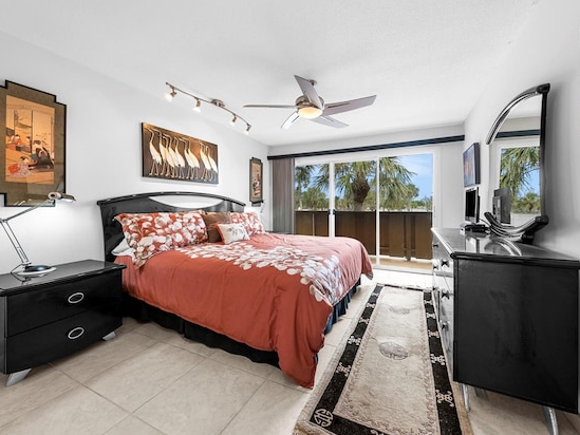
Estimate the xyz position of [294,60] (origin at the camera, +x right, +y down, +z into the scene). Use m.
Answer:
(0.05, -1.40, 2.22)

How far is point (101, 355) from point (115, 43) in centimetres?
247

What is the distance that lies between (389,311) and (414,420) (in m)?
1.37

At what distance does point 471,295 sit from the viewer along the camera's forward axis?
1298 mm

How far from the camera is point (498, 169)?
210cm

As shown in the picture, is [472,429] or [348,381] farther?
[348,381]

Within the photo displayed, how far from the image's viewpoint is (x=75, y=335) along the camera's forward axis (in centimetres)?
193

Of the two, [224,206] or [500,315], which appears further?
[224,206]

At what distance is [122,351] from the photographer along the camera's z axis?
2.04 metres

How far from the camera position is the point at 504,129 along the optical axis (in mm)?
1938

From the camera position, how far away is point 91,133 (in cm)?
253

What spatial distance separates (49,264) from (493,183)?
13.0 ft

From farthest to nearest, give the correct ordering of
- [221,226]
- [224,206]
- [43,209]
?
1. [224,206]
2. [221,226]
3. [43,209]

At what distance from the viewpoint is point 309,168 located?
535 cm

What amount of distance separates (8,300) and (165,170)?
194 centimetres

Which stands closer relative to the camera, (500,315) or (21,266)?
(500,315)

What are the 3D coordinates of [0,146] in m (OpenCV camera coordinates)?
(-2.15, -0.53, 1.96)

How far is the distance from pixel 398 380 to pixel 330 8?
8.18ft

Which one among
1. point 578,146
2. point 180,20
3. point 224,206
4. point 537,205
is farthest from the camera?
point 224,206

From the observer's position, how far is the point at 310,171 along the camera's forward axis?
5.34 m

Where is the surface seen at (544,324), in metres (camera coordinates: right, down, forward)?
(1.23, 0.51, 1.16)

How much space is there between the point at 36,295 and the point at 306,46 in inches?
104

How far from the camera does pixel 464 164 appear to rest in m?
3.59
